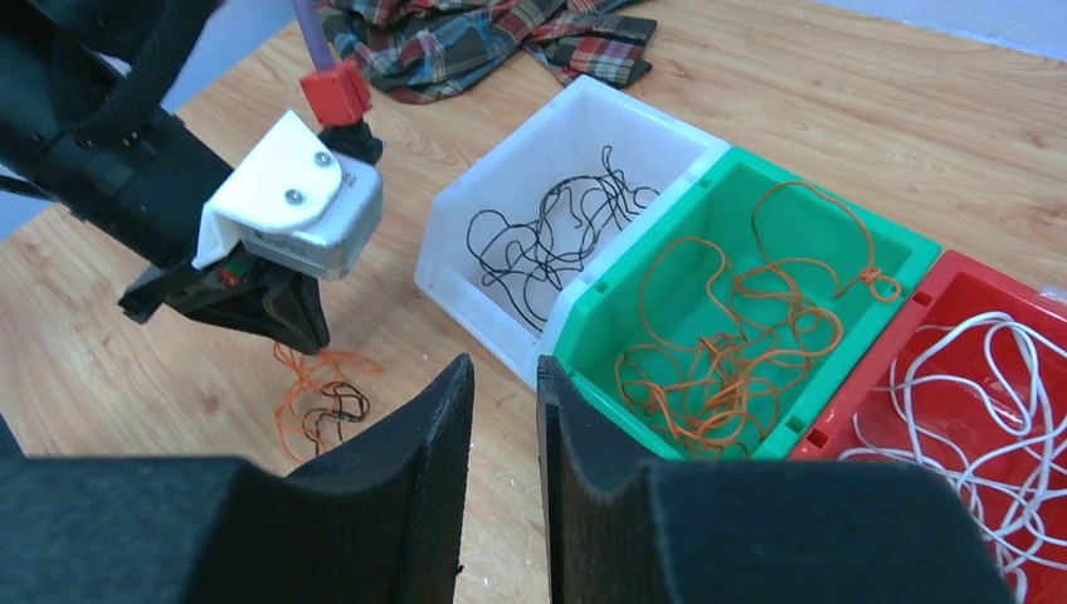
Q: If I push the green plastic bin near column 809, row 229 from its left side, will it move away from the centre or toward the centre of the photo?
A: Away from the centre.
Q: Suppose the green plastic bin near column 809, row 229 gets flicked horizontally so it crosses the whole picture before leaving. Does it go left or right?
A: Left.
